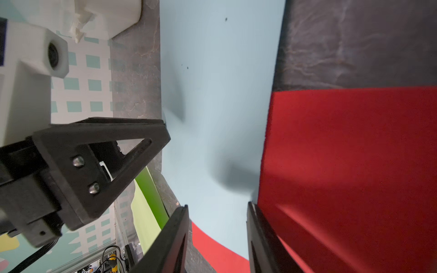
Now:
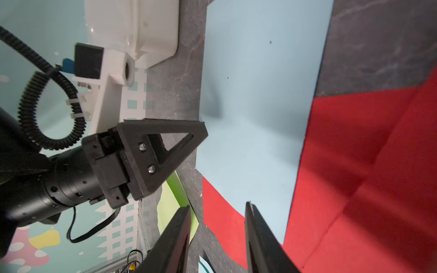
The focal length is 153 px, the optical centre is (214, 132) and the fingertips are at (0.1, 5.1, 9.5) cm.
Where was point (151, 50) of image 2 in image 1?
[104, 14]
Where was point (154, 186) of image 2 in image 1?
[99, 209]
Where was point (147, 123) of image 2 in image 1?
[85, 129]
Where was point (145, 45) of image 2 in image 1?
[91, 5]
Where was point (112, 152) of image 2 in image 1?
[26, 174]
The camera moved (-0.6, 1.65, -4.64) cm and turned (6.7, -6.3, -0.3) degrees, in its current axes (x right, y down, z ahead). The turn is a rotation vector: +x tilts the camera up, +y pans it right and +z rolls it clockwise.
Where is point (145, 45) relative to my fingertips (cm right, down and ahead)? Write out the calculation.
In image 1: (91, 5)
Lens distortion: small
Corrected for the turn = (91, 5) rotated by (-6.7, 6.3, 0.3) degrees = (125, 40)
Disparity in x = 125 - 145 = -20 px
Pixels from centre = 125 - 214 = -89 px
Depth = (focal length * move right - pixels from centre * move ahead) / disparity = (153 * (-0.6) - (-89) * (-4.64)) / (-20) = (-91.8 - 412.96) / (-20) = -504.76 / (-20) = 25.2 cm
Right of the camera ≈ -11.4 cm
Down from the camera ≈ -13.3 cm
From the fingertips = (right, down, depth) - fingertips = (-11.4, -13.3, 25.2) - (0.1, 5.1, 9.5) = (-11.5, -18.4, 15.7) cm
Between the fingers? no
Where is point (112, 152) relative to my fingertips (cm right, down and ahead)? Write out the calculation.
In image 1: (26, 174)
Lens distortion: small
Corrected for the turn = (26, 174) rotated by (-6.7, 6.3, 0.3) degrees = (57, 187)
Disparity in x = 57 - 112 = -55 px
Pixels from centre = 57 - 214 = -157 px
Depth = (focal length * move right - pixels from centre * move ahead) / disparity = (153 * (-0.6) - (-157) * (-4.64)) / (-55) = (-91.8 - 728.48) / (-55) = -820.28 / (-55) = 14.9 cm
Right of the camera = (x - centre x) * depth / focal length = (112 - 214) * 14.9 / 153 = -9.9 cm
Down from the camera = (y - centre y) * depth / focal length = (152 - 132) * 14.9 / 153 = 1.9 cm
From the fingertips = (right, down, depth) - fingertips = (-9.9, 1.9, 14.9) - (0.1, 5.1, 9.5) = (-10.0, -3.2, 5.4) cm
Between the fingers? no
